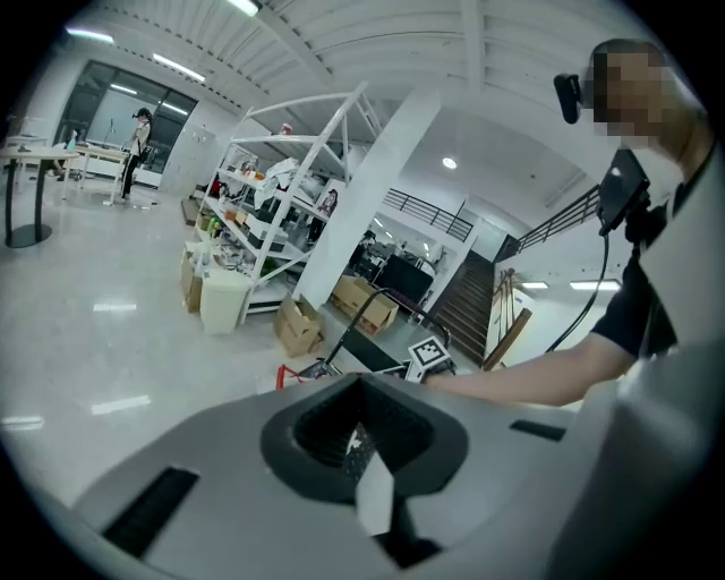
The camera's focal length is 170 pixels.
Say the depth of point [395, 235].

About 26.5 ft.

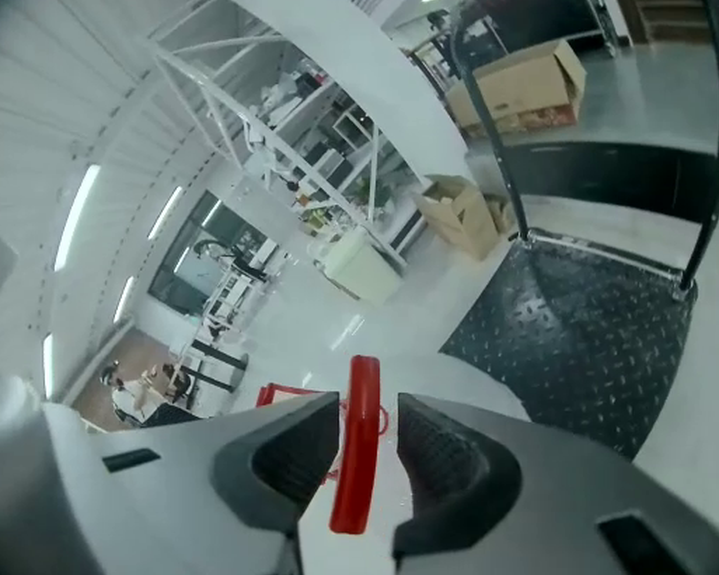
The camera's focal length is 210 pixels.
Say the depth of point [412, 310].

About 3.6 ft.

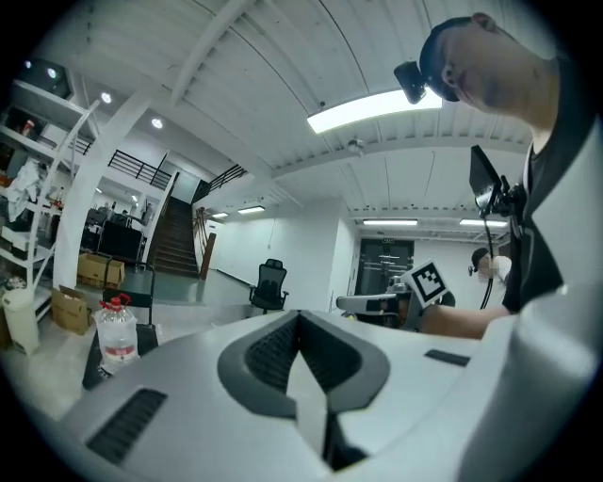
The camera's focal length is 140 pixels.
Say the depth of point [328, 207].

About 10.7 ft.

